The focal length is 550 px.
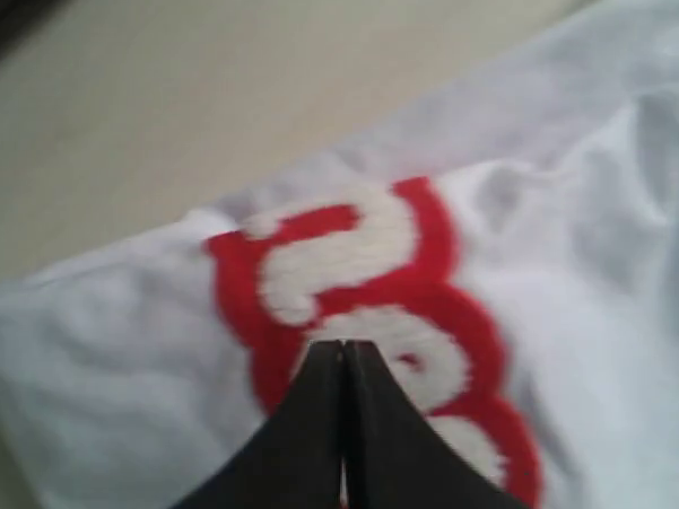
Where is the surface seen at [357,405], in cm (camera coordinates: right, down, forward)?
(0.3, 2.4, 9.0)

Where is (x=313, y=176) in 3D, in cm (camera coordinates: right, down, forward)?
(-0.9, -2.6, 18.6)

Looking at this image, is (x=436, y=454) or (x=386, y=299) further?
(x=386, y=299)

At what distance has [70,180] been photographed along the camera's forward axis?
18.4cm

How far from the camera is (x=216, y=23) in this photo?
0.603ft

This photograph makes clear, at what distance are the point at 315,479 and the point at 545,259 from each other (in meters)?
0.141

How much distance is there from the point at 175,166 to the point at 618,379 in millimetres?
164

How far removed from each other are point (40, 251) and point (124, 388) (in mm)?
57

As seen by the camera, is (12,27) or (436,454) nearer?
(436,454)

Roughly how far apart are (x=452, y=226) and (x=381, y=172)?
3.0cm

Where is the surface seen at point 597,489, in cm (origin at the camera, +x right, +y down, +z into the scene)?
(8.3, 7.6, 18.4)

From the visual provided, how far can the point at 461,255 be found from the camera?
179 mm

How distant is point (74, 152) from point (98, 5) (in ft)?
0.162

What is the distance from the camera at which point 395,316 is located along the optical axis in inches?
6.81

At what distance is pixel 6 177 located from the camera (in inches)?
7.22

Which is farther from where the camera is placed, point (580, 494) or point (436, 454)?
point (580, 494)

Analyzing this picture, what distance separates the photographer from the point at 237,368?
172 mm

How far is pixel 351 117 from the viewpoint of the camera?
0.618 feet

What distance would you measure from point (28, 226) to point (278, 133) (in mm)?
87

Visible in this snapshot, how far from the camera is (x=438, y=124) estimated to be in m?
0.187

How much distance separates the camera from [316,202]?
18.1 cm
